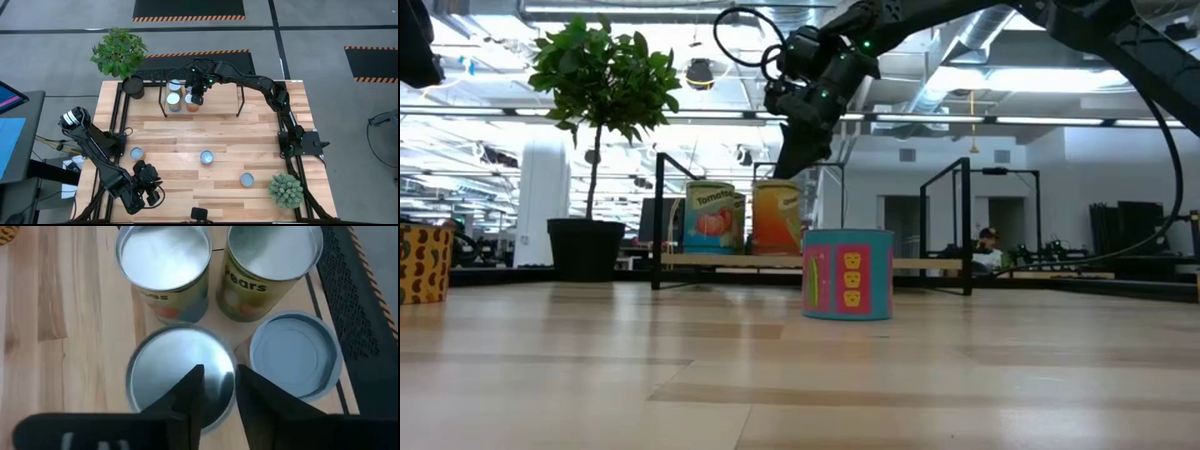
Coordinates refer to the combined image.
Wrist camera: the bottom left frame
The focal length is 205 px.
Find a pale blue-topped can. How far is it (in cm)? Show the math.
Location: (295, 353)
Edge pixels: (258, 327), (338, 377)
Size in pixels = sqrt((338 - 258)^2 + (377 - 327)^2) = 94 px
Real size: about 6.4 cm
Distance = focal length * real size / size in pixels = 205 * 6.4 / 94 = 14.0 cm
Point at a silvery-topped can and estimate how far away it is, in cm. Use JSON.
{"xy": [177, 366], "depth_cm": 11.3}
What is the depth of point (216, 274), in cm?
25.0
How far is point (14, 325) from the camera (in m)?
0.276
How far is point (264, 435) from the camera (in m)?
0.070
